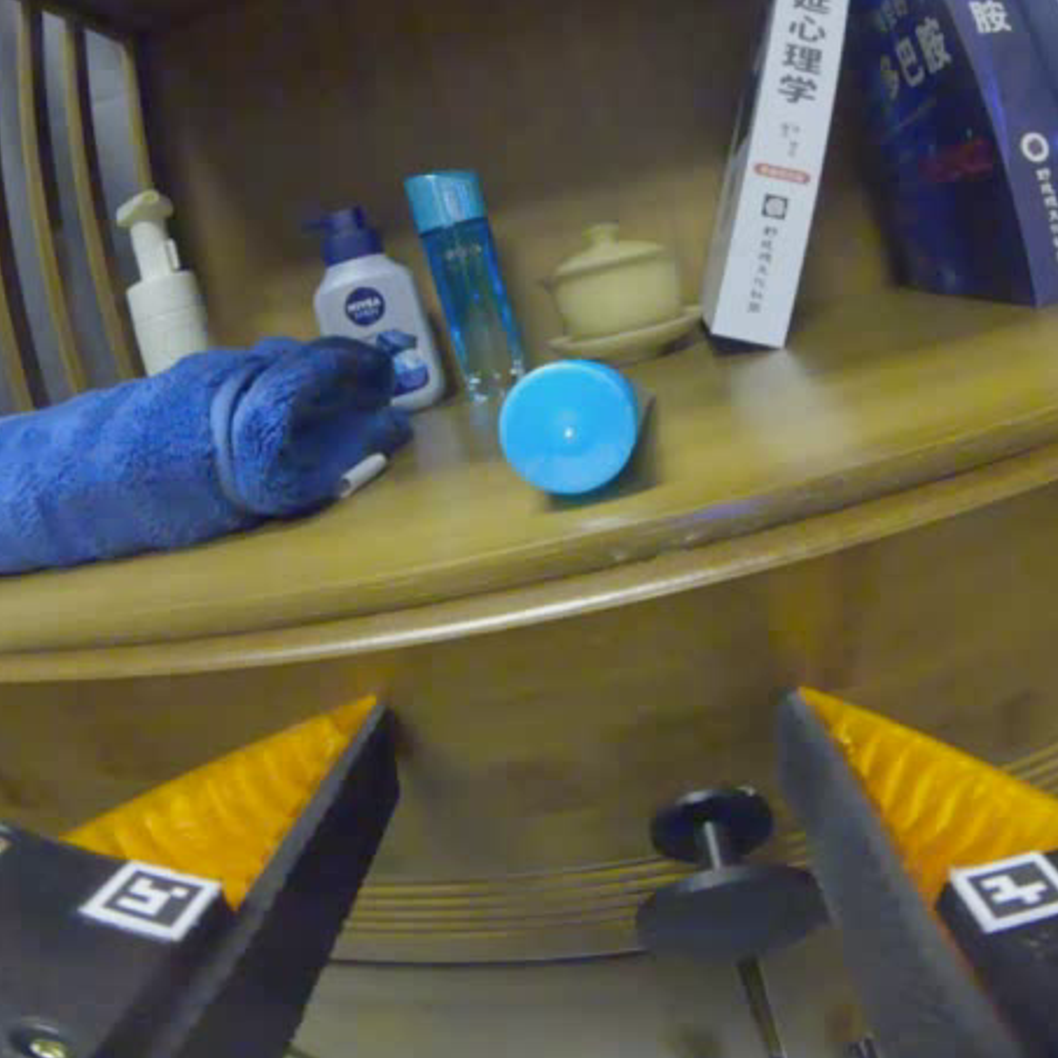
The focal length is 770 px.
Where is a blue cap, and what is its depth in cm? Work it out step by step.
Location: (575, 407)
Edge pixels: (498, 427), (638, 427)
Apparent size = 638 − 498 = 140 px
Actual size ≈ 3.1 cm
Distance from the camera = focal length × actual size ÷ apparent size = 770 × 3.1 ÷ 140 = 17.1 cm
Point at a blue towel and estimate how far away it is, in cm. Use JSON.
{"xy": [202, 449], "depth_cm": 19.8}
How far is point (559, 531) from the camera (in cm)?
15.1
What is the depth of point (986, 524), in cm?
13.6
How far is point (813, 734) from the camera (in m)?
0.123
